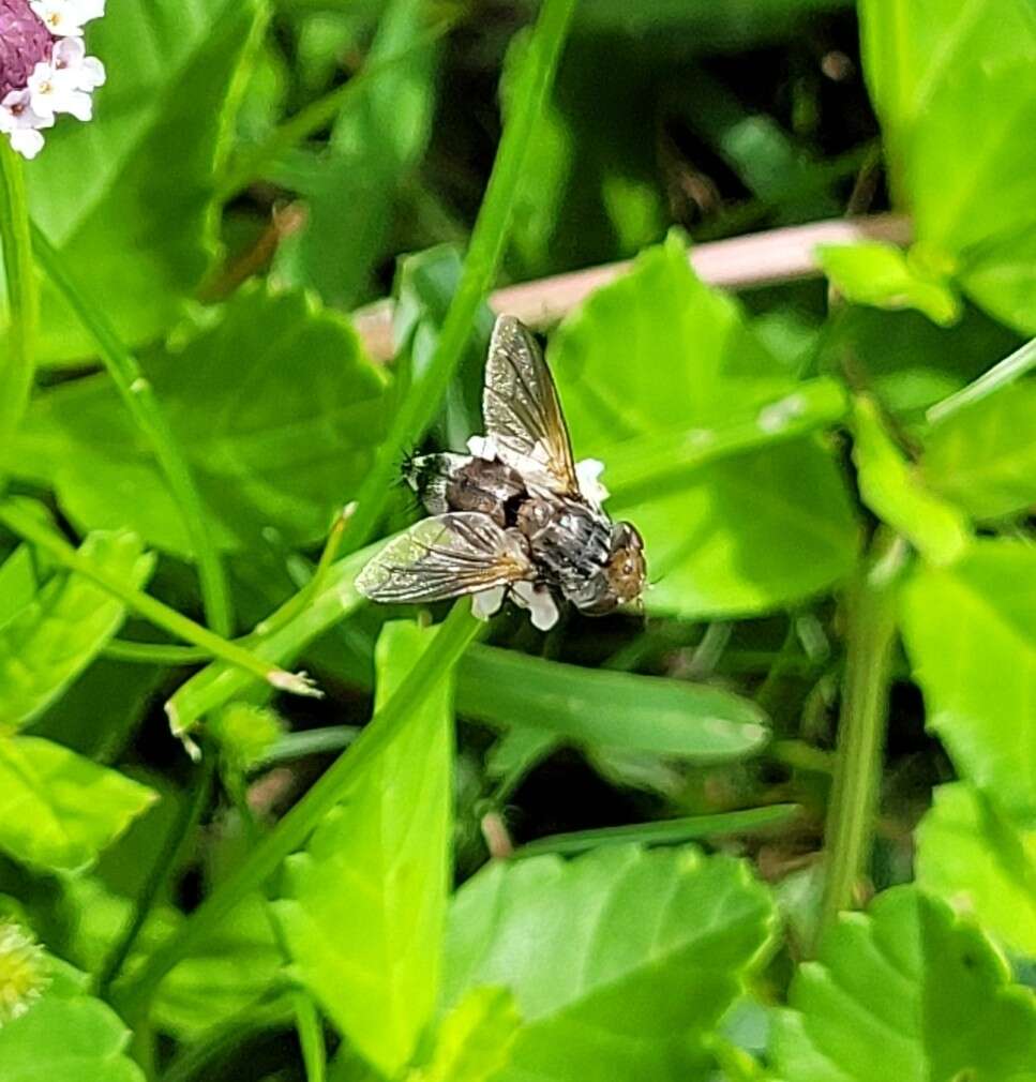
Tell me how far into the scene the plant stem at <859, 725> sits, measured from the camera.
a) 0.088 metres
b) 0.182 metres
a)
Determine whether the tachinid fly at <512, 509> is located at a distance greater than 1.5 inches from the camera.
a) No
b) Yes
b)
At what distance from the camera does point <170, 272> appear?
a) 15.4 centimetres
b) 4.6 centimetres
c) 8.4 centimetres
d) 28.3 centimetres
c)
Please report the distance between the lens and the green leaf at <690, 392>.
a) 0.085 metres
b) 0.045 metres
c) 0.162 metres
a)
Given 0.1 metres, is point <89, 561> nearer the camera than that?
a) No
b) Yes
b)
